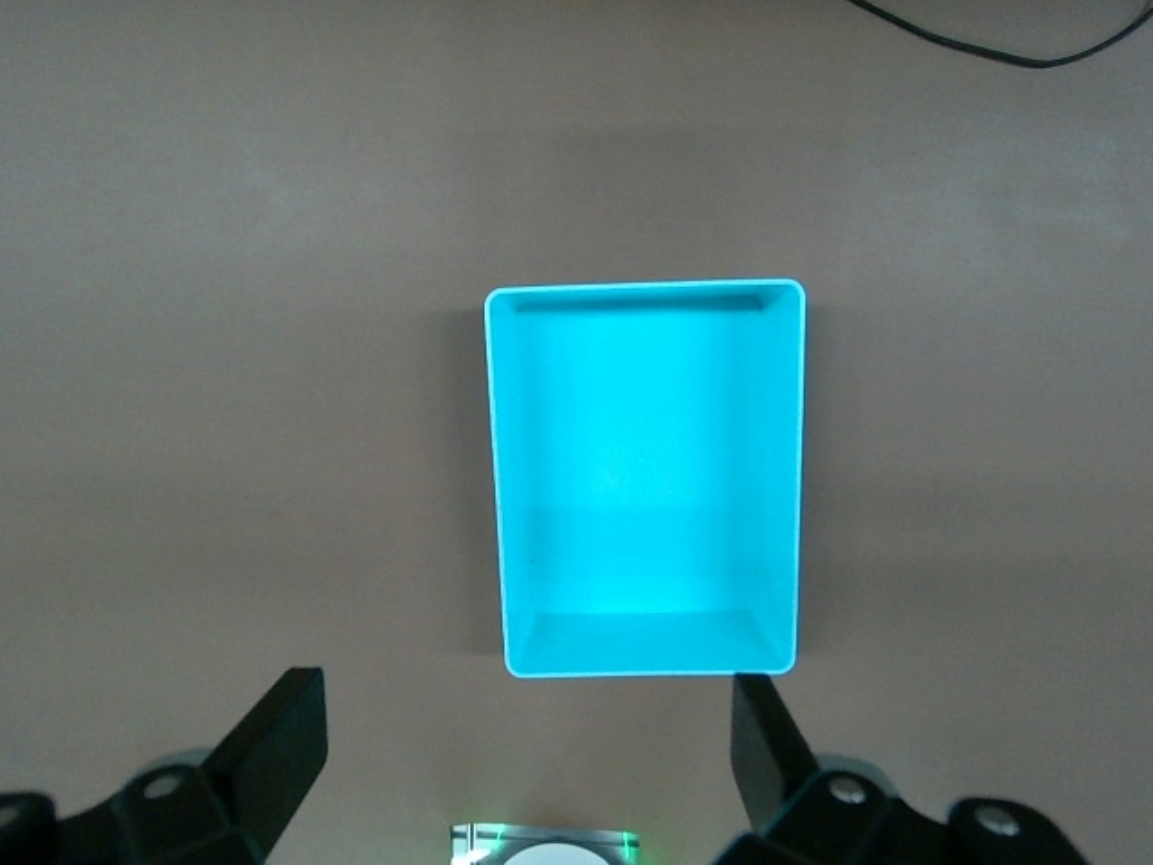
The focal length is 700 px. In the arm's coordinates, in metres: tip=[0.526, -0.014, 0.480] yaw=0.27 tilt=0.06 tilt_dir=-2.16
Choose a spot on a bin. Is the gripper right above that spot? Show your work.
Bin: pixel (645, 289)
Going straight down, the gripper lands at: (589, 418)
Offset right in the image ≈ 0.047 m
Offset up in the image ≈ 0.109 m
Image right, in the arm's axes = (cos(yaw), sin(yaw)) = (cos(0.27), sin(0.27)) = (0.964, 0.267)
Image up, in the arm's axes = (-sin(yaw), cos(yaw)) = (-0.267, 0.964)
Move = offset right · image right + offset up · image up = 0.047 · (0.964, 0.267) + 0.109 · (-0.267, 0.964) = (0.016, 0.118) m
Goal = tip + move = (0.526, -0.014) + (0.016, 0.118) = (0.542, 0.104) m
Distance to move = √(0.016² + 0.118²) = 0.119 m
Lined up (within 0.02 m)? 0.119 ≥ 0.02, so no
